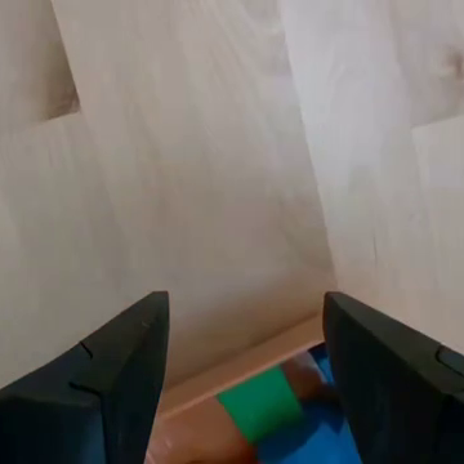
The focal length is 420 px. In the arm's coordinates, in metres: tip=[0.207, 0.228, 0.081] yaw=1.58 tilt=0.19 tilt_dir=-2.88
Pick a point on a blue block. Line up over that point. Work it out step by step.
Blue block: pixel (333, 436)
Going straight down, the gripper lands at: (237, 238)
Error right in the image ~ 0.040 m
Error up in the image ~ -0.074 m
Image right, in the arm's axes = (cos(yaw), sin(yaw)) = (cos(1.58), sin(1.58)) = (-0.009, 1.000)
Image up, in the arm's axes = (-sin(yaw), cos(yaw)) = (-1.000, -0.009)
Move = error right * image right + error up * image up = 0.040 * (-0.009, 1.000) + (-0.074) * (-1.000, -0.009) = (0.074, 0.041) m
Goal = tip + move = (0.207, 0.228) + (0.074, 0.041) = (0.281, 0.269) m
Length of the move = sqrt(0.074**2 + 0.041**2) = 0.085 m
Lined up before moving (within 0.02 m)? 0.085 >= 0.02, so no
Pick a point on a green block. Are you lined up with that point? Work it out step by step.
Green block: pixel (258, 402)
Going straight down, the gripper lands at: (237, 238)
Error right in the image ~ 0.010 m
Error up in the image ~ -0.067 m
Image right, in the arm's axes = (cos(yaw), sin(yaw)) = (cos(1.58), sin(1.58)) = (-0.009, 1.000)
Image up, in the arm's axes = (-sin(yaw), cos(yaw)) = (-1.000, -0.009)
Move = error right * image right + error up * image up = 0.010 * (-0.009, 1.000) + (-0.067) * (-1.000, -0.009) = (0.067, 0.011) m
Goal = tip + move = (0.207, 0.228) + (0.067, 0.011) = (0.274, 0.239) m
Length of the move = sqrt(0.067**2 + 0.011**2) = 0.068 m
Lined up (within 0.02 m)? 0.068 >= 0.02, so no
